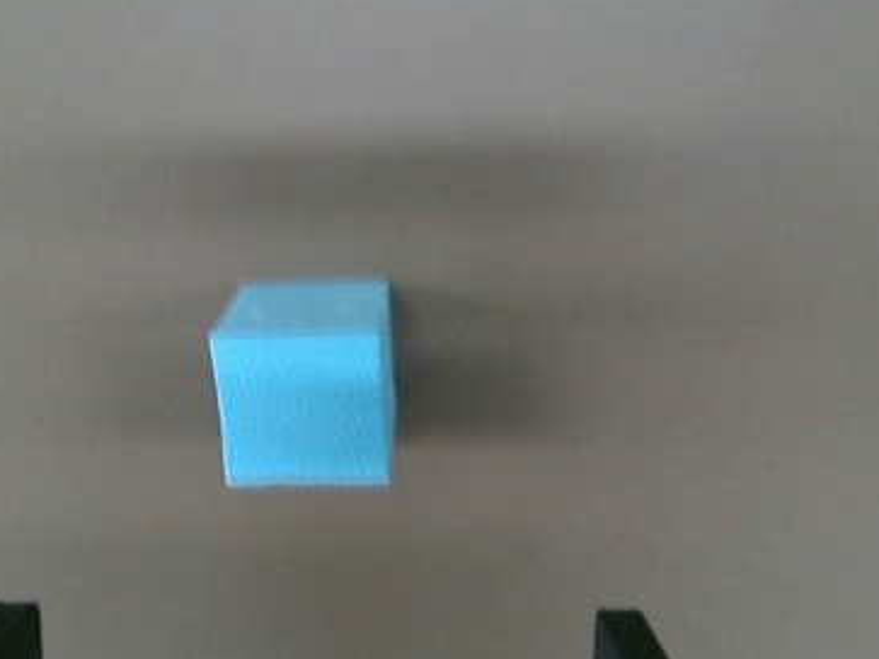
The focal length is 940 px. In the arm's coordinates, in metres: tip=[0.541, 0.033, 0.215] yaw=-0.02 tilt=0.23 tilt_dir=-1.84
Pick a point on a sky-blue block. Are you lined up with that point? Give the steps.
Sky-blue block: pixel (301, 347)
Going straight down, the gripper lands at: (372, 331)
Error right in the image ≈ -0.022 m
Error up in the image ≈ -0.003 m
Image right, in the arm's axes = (cos(yaw), sin(yaw)) = (cos(-0.02), sin(-0.02)) = (1.000, -0.020)
Image up, in the arm's axes = (-sin(yaw), cos(yaw)) = (0.020, 1.000)
Move = error right × image right + error up × image up = -0.022 × (1.000, -0.020) + (-0.003) × (0.020, 1.000) = (-0.022, -0.003) m
Goal = tip + move = (0.541, 0.033) + (-0.022, -0.003) = (0.519, 0.030) m
Length of the move = √((-0.022)² + (-0.003)²) = 0.022 m
Lined up (within 0.02 m)? 0.022 ≥ 0.02, so no
